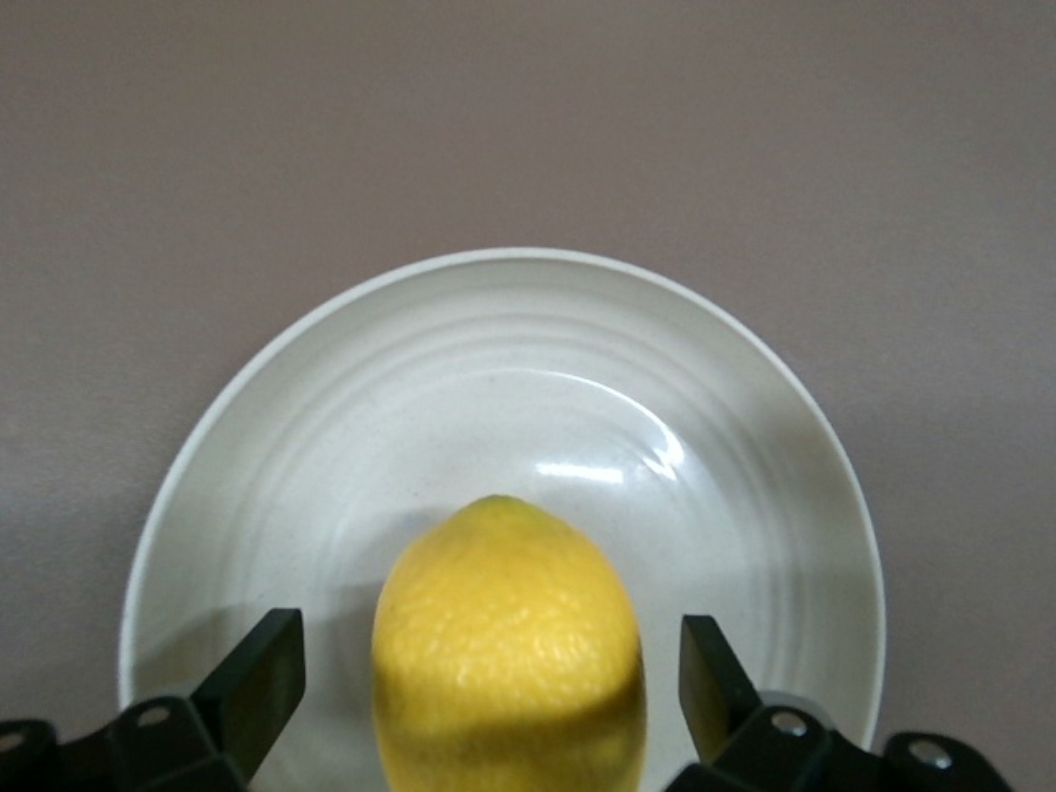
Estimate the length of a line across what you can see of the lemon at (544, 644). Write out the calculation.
True span ≈ 5.5 cm
Edges: (372, 644), (639, 644)
Span in the image = 639 - 372 = 267 px
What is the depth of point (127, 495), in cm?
16.9
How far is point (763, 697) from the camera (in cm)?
11.7
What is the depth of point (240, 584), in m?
0.161
